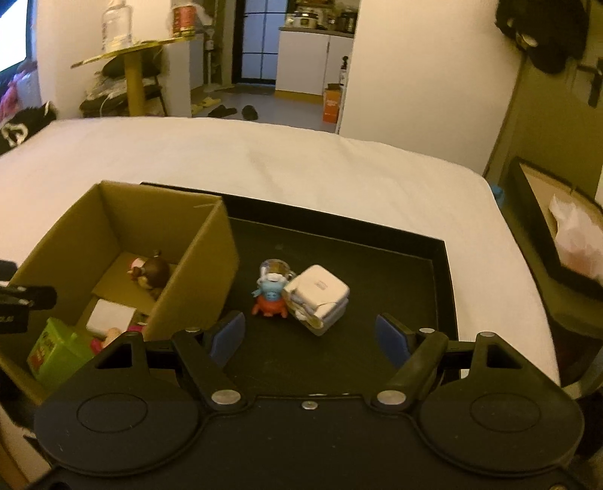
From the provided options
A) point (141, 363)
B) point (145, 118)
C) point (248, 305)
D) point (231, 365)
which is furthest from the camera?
point (145, 118)

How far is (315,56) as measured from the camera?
2.12 m

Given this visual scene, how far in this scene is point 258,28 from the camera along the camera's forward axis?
2.36 meters

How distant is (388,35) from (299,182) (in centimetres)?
119.0

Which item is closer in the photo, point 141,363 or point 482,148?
point 141,363

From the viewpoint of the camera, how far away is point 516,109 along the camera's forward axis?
1036 millimetres

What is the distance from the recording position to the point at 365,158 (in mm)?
534

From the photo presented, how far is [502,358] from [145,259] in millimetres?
307

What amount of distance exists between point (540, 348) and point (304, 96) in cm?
267.9

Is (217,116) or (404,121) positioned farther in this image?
(217,116)

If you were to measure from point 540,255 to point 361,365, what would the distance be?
1.388 feet

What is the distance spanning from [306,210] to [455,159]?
4.775ft

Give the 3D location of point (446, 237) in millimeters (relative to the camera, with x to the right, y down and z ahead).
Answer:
(194, -16, 369)

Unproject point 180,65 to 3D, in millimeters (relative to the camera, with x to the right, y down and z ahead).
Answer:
(-834, -1185, 1401)

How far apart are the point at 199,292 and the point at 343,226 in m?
0.19

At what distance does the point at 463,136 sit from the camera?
4.288 feet

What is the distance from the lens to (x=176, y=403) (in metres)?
0.05

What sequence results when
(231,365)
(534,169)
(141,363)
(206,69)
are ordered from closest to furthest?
(141,363) < (231,365) < (534,169) < (206,69)

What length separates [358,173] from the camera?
483 mm

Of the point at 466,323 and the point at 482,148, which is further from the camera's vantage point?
the point at 482,148

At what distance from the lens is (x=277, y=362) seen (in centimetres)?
21.8

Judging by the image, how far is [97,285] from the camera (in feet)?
0.76

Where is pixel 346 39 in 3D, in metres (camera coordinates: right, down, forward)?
(0.320, -1.817, 1.955)
